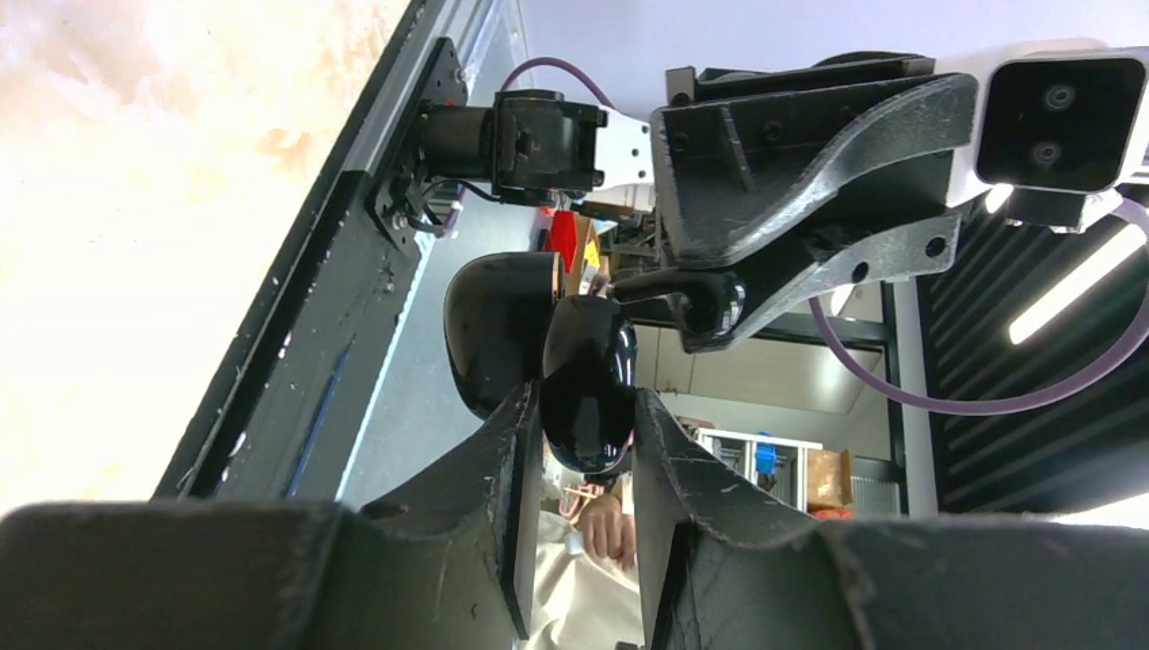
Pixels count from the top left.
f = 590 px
- Does the small glossy black earbud at pixel 592,344 measure wider than 0.047 metres across?
(1) No
(2) Yes
- (1)
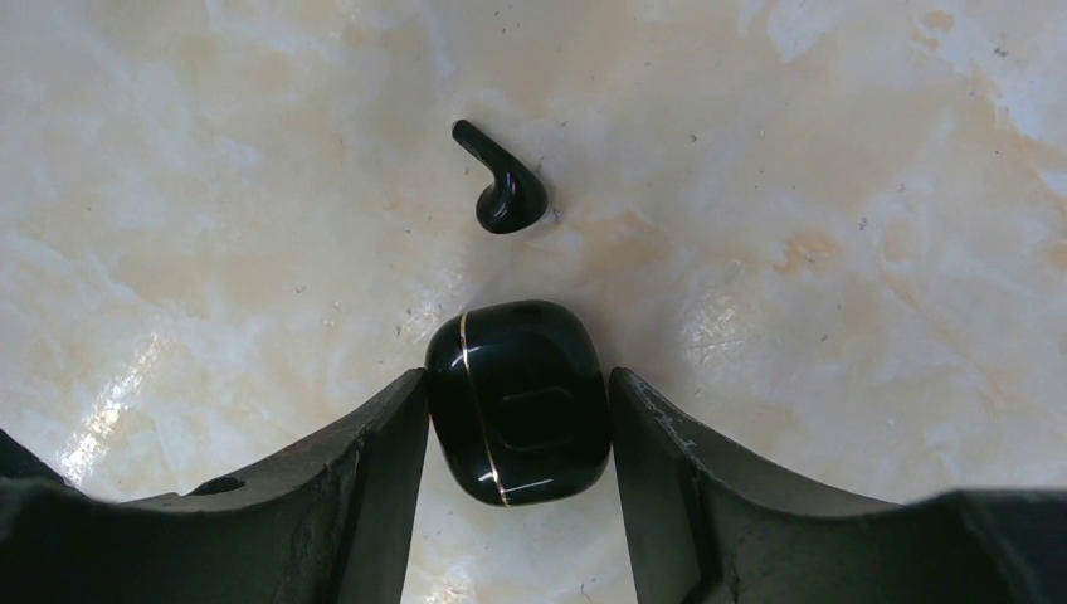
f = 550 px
- Does the glossy black charging case measure wider than 0.03 metres across?
(1) Yes
(2) No
- (1)
